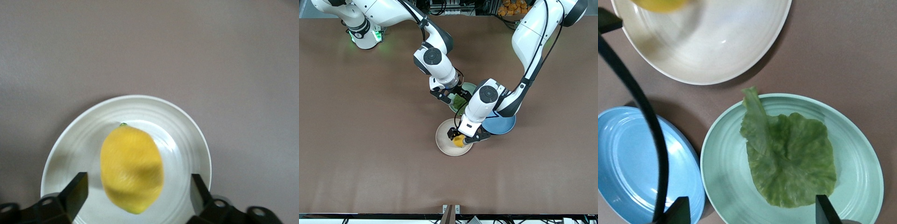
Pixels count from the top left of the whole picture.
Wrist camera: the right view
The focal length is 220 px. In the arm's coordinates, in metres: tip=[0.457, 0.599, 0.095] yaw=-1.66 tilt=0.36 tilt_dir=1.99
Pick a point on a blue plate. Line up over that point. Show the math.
Blue plate: pixel (627, 163)
Where the gripper would land: (779, 155)
Error right in the picture ≈ -0.238 m
Error up in the picture ≈ -0.049 m
Picture right, in the arm's axes = (cos(yaw), sin(yaw)) = (cos(-1.66), sin(-1.66)) = (-0.089, -0.996)
Picture up, in the arm's axes = (-sin(yaw), cos(yaw)) = (0.996, -0.089)
Move = error right × picture right + error up × picture up = -0.238 × (-0.089, -0.996) + (-0.049) × (0.996, -0.089) = (-0.028, 0.241) m
Goal = tip + move = (0.457, 0.599) + (-0.028, 0.241) = (0.429, 0.840) m
Length of the move = √((-0.028)² + 0.241²) = 0.243 m
Lined up to begin with (within 0.02 m)? 0.243 ≥ 0.02, so no
